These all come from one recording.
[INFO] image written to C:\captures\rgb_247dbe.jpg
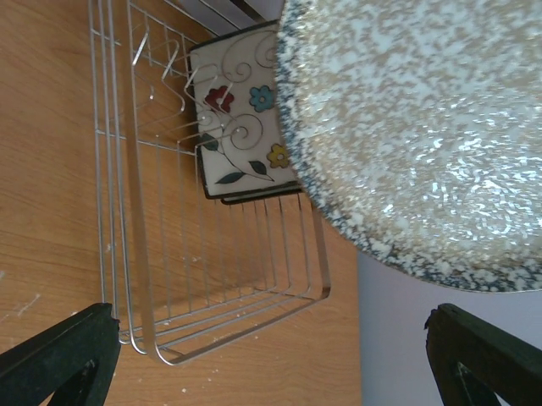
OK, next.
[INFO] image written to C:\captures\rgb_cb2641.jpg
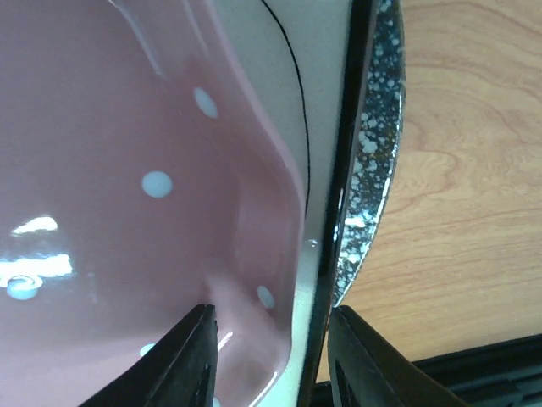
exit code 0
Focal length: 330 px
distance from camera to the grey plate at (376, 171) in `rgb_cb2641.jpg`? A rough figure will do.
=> Roughly 12 centimeters.
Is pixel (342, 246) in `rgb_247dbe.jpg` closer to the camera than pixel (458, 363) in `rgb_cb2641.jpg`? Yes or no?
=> No.
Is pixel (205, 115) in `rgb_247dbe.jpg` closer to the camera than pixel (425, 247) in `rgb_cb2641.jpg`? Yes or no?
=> No.
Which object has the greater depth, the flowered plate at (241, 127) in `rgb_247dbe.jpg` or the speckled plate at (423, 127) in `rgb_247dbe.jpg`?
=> The flowered plate.
